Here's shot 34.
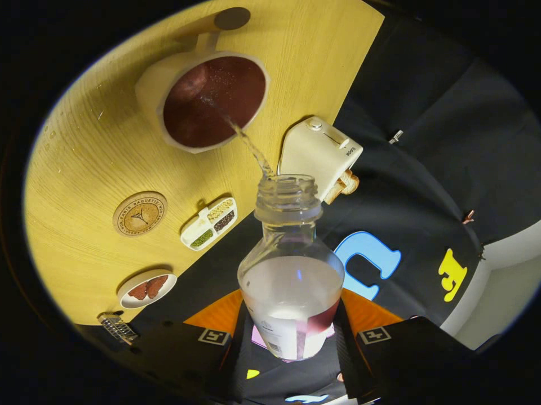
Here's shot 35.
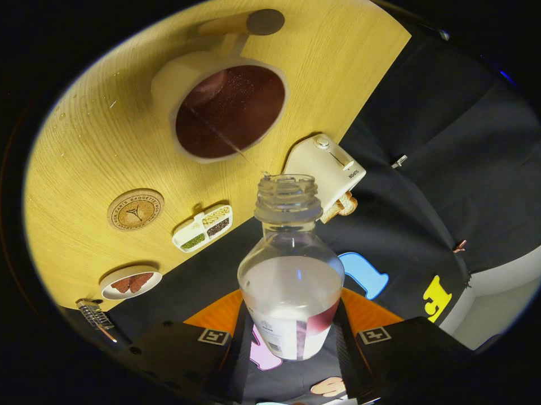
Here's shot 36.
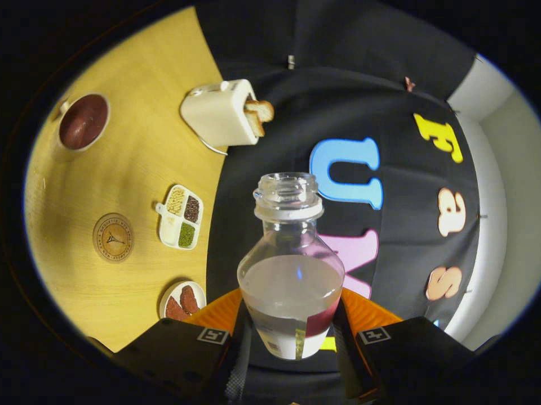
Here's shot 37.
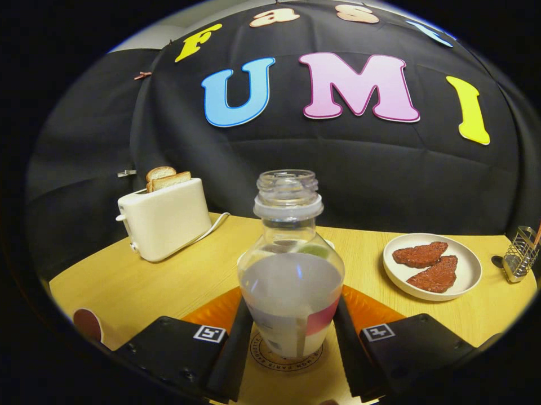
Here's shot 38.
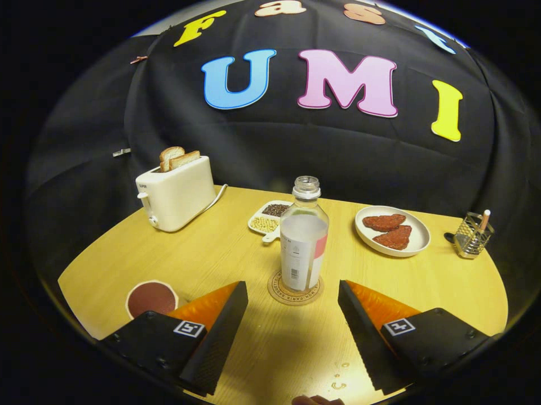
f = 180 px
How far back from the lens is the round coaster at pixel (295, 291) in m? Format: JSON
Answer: {"answer_m": 0.252}
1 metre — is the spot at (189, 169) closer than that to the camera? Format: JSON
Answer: {"answer": true}
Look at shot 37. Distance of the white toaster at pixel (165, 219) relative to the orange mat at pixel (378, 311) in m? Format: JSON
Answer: {"answer_m": 0.410}
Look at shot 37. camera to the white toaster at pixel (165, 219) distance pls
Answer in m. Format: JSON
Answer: {"answer_m": 0.361}
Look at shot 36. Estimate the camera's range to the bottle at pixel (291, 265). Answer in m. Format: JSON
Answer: {"answer_m": 0.090}
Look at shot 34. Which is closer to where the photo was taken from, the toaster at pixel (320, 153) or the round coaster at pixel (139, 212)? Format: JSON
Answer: {"answer": "round coaster"}
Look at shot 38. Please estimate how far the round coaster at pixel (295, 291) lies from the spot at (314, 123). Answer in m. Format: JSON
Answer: {"answer_m": 0.558}
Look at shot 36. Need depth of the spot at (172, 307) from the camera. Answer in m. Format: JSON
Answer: {"answer_m": 0.331}
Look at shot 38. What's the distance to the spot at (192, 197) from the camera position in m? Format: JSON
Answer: {"answer_m": 0.476}
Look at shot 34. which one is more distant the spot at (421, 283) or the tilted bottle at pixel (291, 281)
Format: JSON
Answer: {"answer": "spot at (421, 283)"}
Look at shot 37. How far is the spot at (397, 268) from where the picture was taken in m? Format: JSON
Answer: {"answer_m": 0.224}
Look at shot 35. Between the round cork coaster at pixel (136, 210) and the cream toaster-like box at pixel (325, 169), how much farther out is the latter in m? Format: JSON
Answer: {"answer_m": 0.148}
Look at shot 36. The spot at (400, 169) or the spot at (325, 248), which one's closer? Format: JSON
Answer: {"answer": "spot at (325, 248)"}
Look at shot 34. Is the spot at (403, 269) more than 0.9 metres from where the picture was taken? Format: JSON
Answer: {"answer": false}
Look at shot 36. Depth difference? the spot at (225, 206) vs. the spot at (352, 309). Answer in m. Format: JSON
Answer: {"answer_m": 0.598}
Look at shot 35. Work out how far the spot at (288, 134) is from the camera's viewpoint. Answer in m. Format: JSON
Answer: {"answer_m": 0.365}
